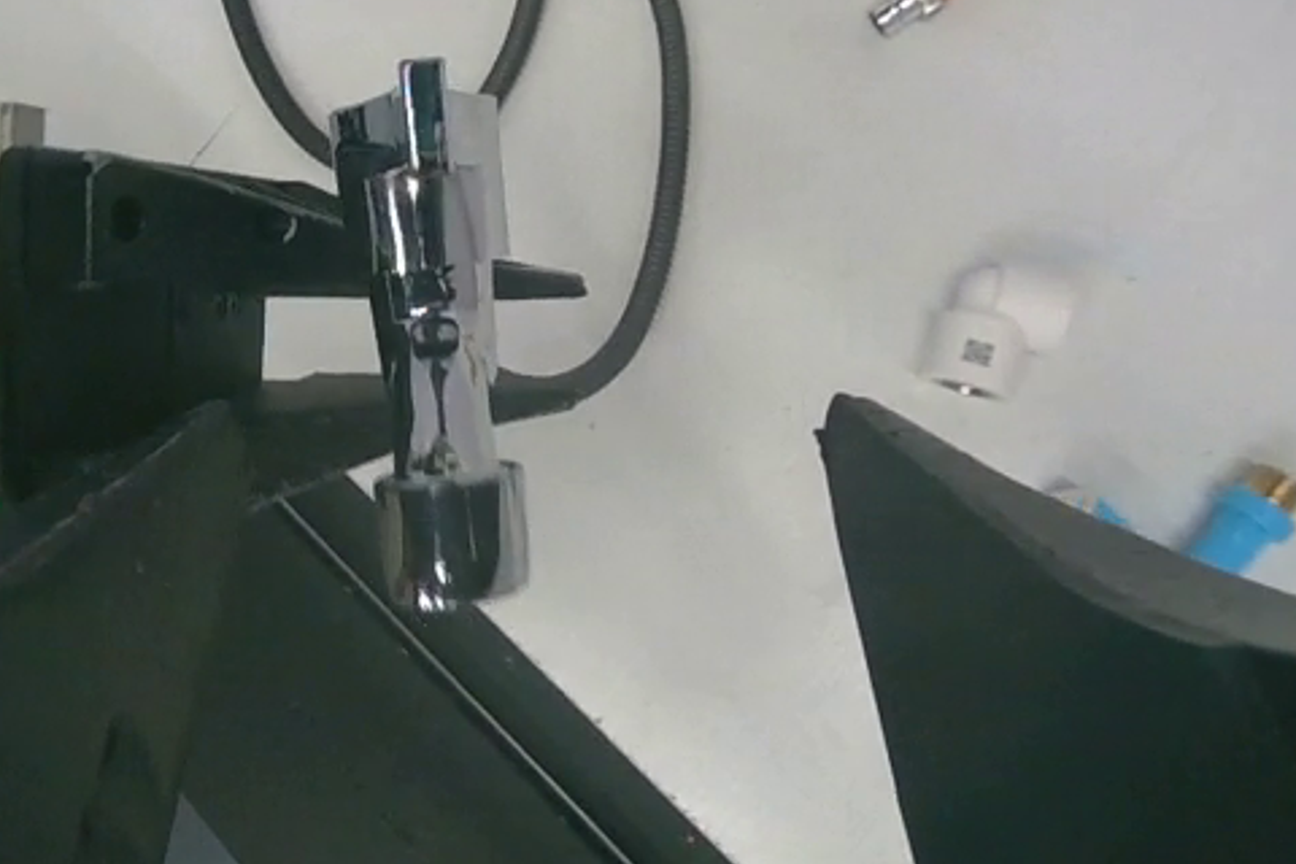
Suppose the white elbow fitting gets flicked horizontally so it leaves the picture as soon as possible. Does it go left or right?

Right

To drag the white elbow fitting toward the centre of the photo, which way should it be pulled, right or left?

Left

